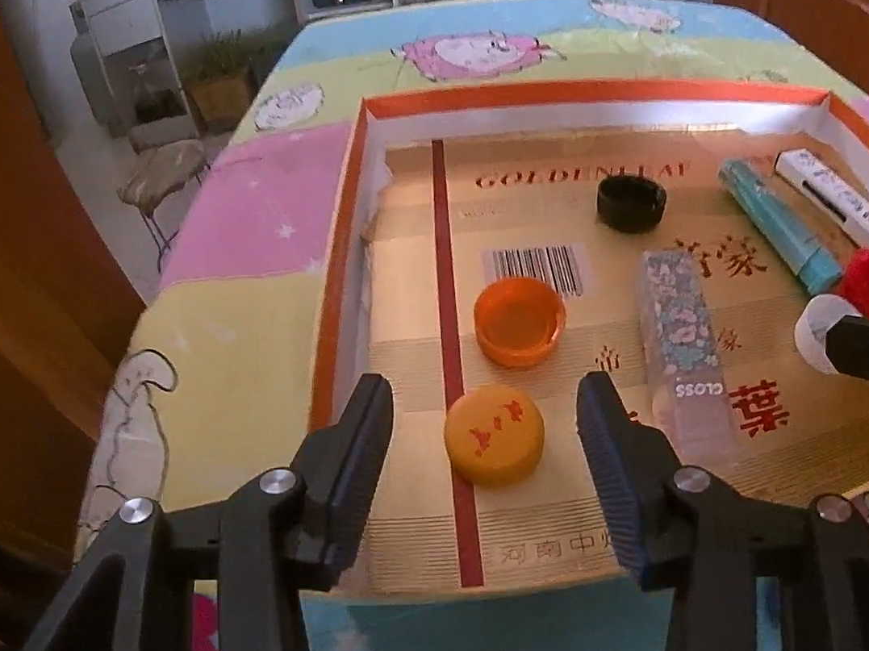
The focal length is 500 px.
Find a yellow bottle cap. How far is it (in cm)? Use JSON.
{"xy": [495, 434], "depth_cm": 13.6}
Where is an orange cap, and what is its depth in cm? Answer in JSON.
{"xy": [517, 314], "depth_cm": 16.3}
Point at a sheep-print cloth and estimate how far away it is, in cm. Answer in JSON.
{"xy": [208, 401], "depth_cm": 15.4}
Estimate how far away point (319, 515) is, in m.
0.070
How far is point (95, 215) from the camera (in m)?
1.342
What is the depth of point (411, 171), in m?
0.246
